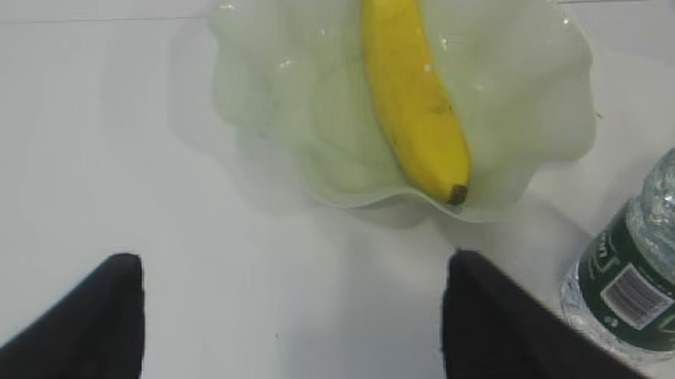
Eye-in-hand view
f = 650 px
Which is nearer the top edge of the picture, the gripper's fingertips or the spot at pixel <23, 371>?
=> The gripper's fingertips
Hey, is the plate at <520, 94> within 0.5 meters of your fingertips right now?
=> Yes
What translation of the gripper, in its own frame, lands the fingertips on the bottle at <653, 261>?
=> 0.141 meters to the right, 0.068 meters down and 0.120 meters forward
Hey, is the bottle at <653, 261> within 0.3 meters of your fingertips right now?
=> Yes
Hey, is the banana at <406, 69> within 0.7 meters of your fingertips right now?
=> Yes
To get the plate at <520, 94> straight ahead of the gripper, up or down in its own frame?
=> Down
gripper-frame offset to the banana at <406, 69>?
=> 0.069 meters to the right, 0.034 meters down and 0.270 meters forward
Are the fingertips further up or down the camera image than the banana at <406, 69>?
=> Down
